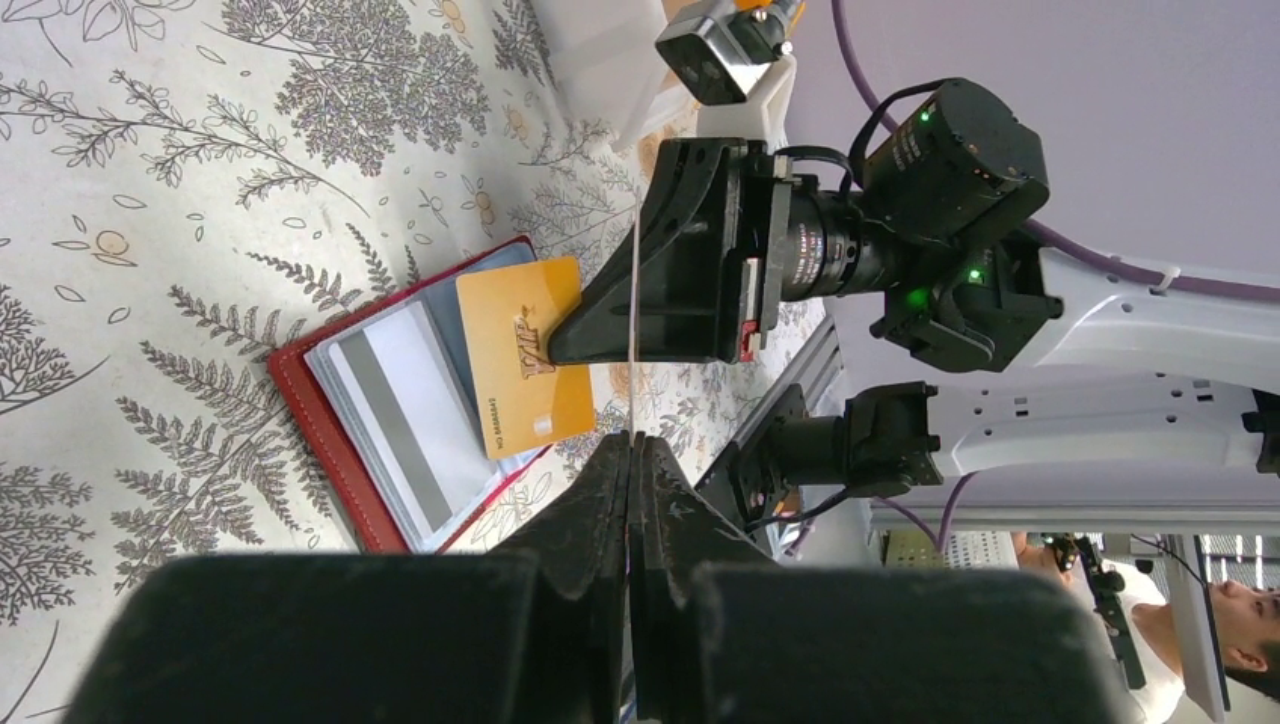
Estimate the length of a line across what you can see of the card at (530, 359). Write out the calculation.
Physical size ≈ 8.3 cm
Opposite edges: (515, 265), (545, 444)
Size in pixels = √((545 − 515)² + (444 − 265)²) = 181 px
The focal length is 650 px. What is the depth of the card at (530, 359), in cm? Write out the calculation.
Depth = focal length × physical size ÷ size in pixels = 650 × 8.3 ÷ 181 = 29.8 cm
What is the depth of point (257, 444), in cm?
21.8
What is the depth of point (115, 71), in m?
0.194
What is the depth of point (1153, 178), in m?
0.671
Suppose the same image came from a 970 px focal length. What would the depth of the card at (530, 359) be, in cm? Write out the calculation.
Depth = focal length × physical size ÷ size in pixels = 970 × 8.3 ÷ 181 = 44.5 cm
